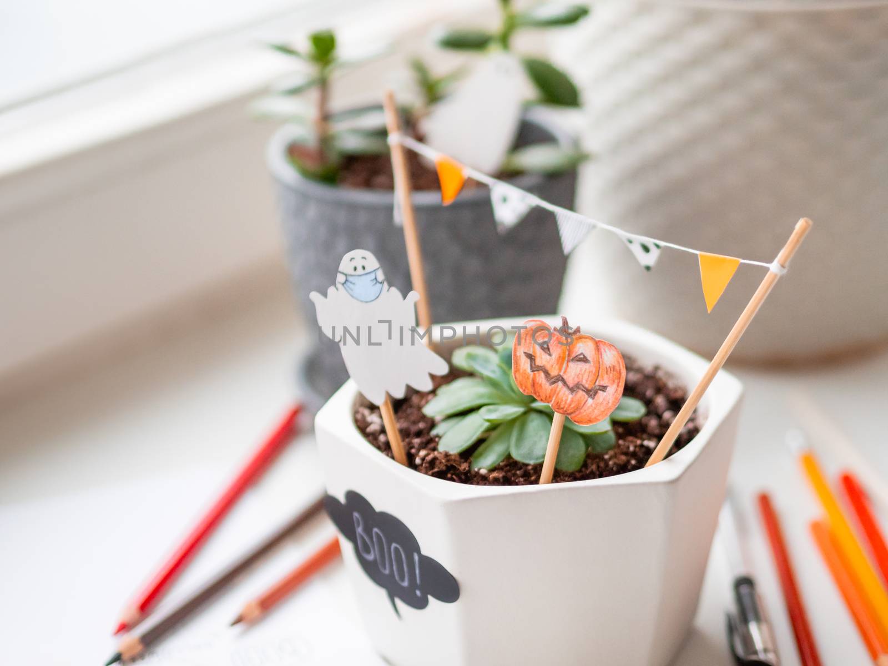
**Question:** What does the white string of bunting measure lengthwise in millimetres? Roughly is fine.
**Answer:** ~127 mm

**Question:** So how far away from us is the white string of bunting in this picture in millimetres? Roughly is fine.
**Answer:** ~388 mm

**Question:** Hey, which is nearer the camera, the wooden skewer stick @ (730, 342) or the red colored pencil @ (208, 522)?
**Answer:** The wooden skewer stick

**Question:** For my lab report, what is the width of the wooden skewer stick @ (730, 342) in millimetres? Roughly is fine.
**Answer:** ~4 mm

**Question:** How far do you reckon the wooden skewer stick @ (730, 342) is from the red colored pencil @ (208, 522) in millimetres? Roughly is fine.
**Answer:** ~218 mm

